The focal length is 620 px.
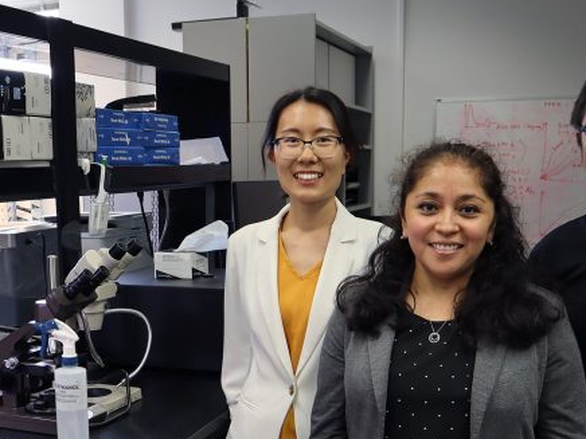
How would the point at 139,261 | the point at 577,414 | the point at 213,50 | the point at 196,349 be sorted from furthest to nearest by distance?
the point at 213,50 > the point at 139,261 > the point at 196,349 > the point at 577,414

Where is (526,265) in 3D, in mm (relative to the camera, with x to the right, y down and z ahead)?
(453, 89, 1175)

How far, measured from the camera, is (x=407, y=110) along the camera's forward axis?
154 inches

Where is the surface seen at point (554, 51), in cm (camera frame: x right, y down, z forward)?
(153, -98, 355)

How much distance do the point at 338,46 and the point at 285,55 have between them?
621 mm

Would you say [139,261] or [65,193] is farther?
[139,261]

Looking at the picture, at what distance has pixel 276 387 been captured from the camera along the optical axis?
4.60 ft

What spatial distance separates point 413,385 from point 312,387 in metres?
0.35

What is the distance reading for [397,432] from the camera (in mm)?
1077

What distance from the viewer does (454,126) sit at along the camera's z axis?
3.81 meters

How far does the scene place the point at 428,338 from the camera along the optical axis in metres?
1.11

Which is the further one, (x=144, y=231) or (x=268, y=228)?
(x=144, y=231)

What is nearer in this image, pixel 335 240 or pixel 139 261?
pixel 335 240

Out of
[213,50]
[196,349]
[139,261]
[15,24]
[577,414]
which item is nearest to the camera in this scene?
[577,414]

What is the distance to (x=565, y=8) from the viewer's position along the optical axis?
350 centimetres

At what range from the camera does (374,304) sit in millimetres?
1149

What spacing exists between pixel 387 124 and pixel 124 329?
8.50ft

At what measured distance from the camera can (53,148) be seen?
1489 mm

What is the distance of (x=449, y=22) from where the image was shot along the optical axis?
3.74m

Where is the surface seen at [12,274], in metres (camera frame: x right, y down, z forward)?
(-0.93, 0.18, 2.10)

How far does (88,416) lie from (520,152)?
122 inches

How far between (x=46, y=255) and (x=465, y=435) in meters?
1.61

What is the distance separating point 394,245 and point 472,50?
9.22 feet
